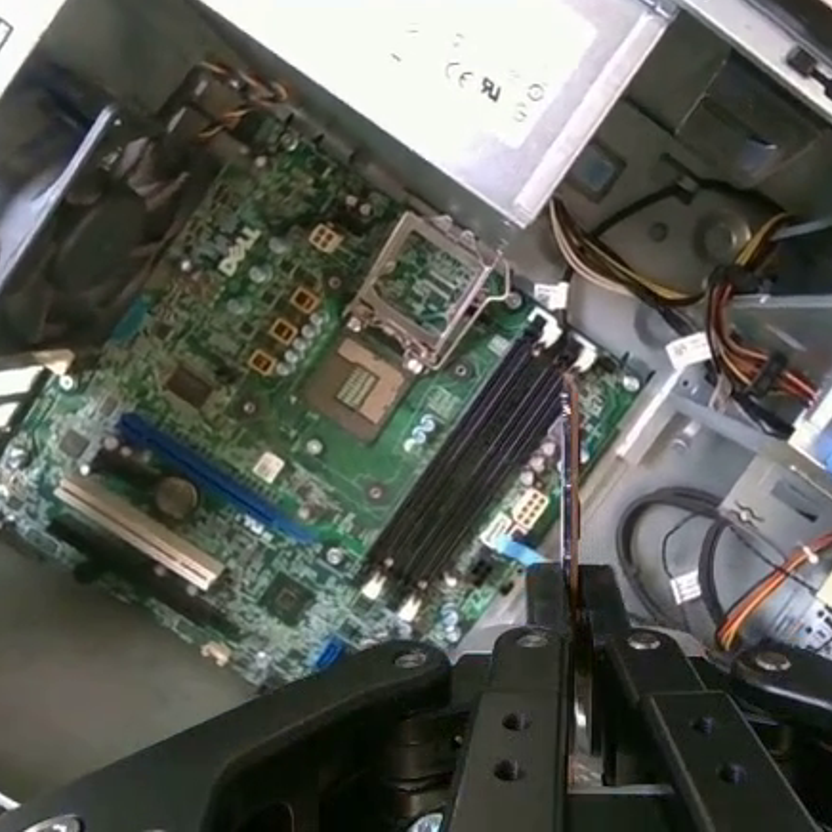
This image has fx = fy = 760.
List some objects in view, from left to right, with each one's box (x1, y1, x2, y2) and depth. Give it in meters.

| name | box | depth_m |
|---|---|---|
| multicolored wire bundle | [198, 61, 290, 141] | 0.308 |
| multicolored wire bundle | [548, 198, 704, 307] | 0.368 |
| black cable | [614, 487, 723, 626] | 0.389 |
| black cable | [697, 521, 727, 626] | 0.371 |
| multicolored wire bundle | [706, 214, 819, 405] | 0.361 |

